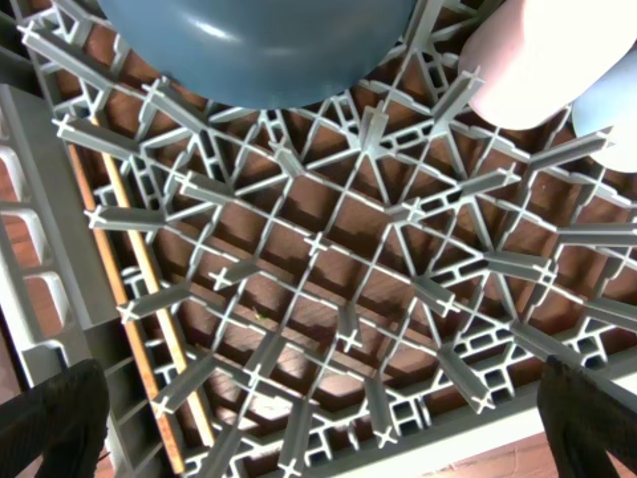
### I'm wondering how far the surface at (449, 246) is from the surface at (527, 457).
0.164 m

### In this image, is the surface at (53, 324) over 0.2 m away from the camera?
yes

### camera to the surface at (527, 457) distance pls
0.307 m

### Estimate the true distance between the surface at (354, 157) and the surface at (5, 174).
0.263 m

### What depth would a depth sensor at the camera report for the surface at (212, 395)?
0.323 m

